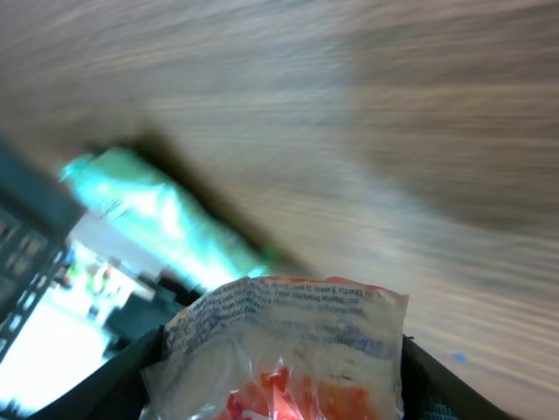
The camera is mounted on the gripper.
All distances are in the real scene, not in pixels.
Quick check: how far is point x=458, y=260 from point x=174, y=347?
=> About 92 millimetres
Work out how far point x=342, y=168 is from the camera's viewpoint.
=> About 112 millimetres
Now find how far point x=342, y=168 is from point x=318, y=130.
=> About 15 millimetres
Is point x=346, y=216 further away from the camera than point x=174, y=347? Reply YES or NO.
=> YES
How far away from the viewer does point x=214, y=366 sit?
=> About 78 millimetres
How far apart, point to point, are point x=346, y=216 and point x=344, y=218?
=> About 2 millimetres
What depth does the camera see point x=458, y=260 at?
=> About 124 millimetres
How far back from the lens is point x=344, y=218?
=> About 136 millimetres
